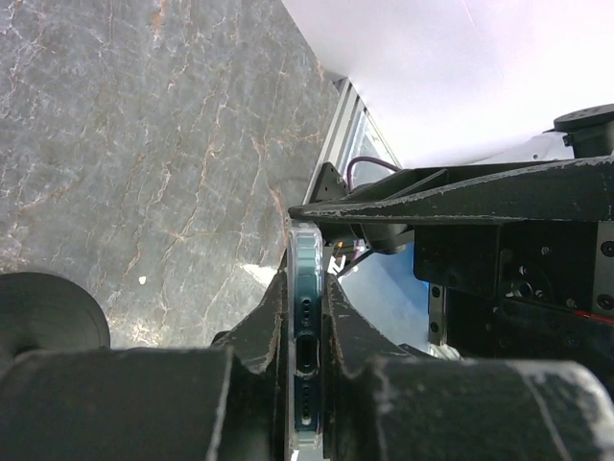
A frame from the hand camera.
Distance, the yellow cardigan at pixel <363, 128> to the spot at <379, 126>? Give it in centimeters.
This photo doesn't show any yellow cardigan.
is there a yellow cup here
No.
